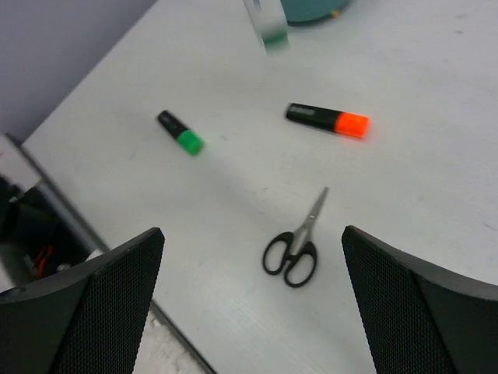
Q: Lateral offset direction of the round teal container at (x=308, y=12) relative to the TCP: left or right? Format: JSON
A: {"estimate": "right"}
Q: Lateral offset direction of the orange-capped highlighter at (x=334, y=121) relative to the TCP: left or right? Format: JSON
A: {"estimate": "right"}
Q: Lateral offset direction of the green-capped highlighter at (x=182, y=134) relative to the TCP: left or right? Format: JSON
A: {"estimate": "left"}
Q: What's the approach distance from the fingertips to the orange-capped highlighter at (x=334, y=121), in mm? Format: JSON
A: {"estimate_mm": 217}
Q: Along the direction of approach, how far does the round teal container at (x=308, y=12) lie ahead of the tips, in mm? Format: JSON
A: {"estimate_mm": 396}
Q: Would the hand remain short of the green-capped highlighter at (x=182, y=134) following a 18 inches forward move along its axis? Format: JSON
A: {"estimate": false}
